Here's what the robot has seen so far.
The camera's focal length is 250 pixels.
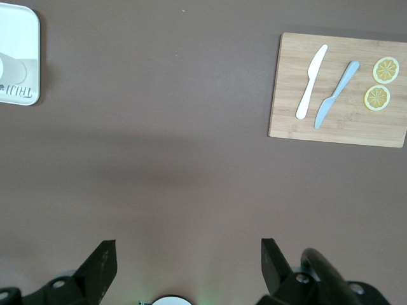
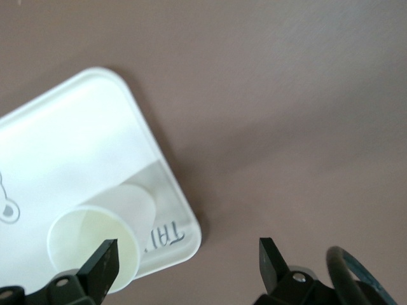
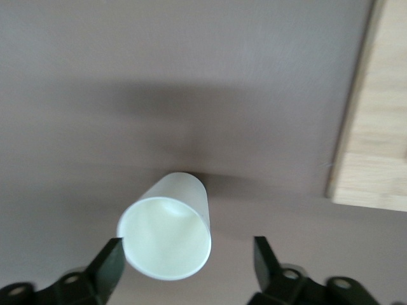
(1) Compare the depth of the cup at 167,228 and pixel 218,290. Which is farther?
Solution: Pixel 218,290
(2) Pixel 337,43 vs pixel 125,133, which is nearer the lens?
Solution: Pixel 337,43
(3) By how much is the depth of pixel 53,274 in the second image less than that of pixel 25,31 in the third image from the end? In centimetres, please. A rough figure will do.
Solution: 27 centimeters
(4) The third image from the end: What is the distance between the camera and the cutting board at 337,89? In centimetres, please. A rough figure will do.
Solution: 57 centimeters
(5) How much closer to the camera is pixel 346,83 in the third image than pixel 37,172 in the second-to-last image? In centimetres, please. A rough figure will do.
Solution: 4 centimeters
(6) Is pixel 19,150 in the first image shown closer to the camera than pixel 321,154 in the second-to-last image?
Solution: No
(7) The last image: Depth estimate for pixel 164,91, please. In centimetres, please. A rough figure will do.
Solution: 24 centimeters
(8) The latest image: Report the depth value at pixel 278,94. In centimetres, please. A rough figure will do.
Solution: 23 centimeters
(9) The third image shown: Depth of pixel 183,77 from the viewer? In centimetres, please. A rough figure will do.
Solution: 23 centimeters
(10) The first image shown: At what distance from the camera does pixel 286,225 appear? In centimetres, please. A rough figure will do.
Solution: 65 centimeters
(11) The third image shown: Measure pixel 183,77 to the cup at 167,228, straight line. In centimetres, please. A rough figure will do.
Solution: 15 centimeters
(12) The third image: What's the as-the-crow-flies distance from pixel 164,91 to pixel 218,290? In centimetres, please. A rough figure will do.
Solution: 24 centimeters
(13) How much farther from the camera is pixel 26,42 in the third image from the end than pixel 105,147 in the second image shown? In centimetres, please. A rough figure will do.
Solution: 31 centimeters
